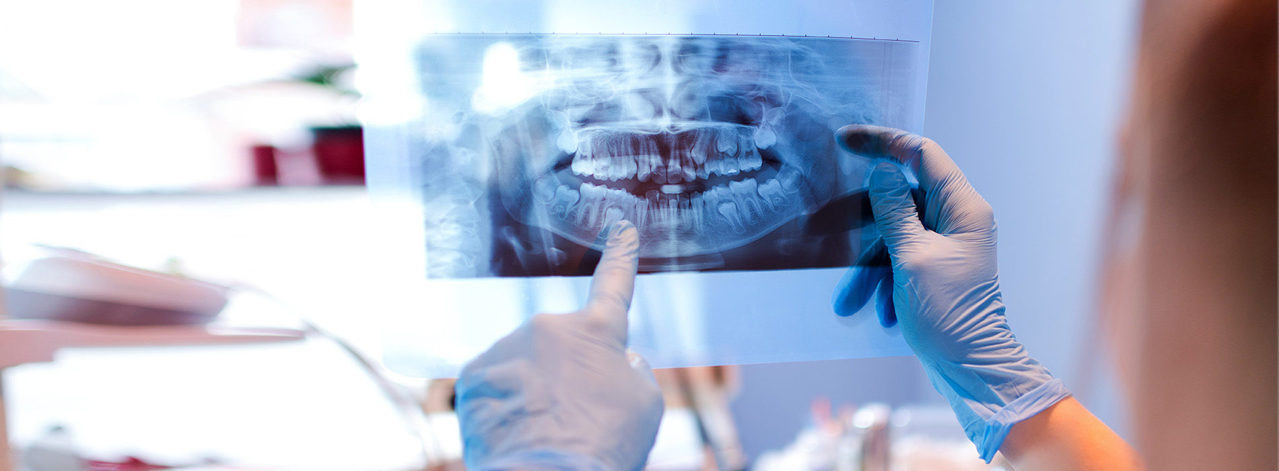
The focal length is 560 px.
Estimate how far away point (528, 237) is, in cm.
30.4
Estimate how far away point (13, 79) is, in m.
0.28
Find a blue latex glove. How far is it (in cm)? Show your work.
Pixel: (946, 287)
Edges: (871, 126), (1007, 432)
Size in the image = √((1007 - 871)² + (432 - 126)²) = 335 px
Physical size ≈ 18.5 cm
Depth = focal length · physical size / size in the image = 560 · 18.5 / 335 = 30.9 cm
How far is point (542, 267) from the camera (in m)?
0.31
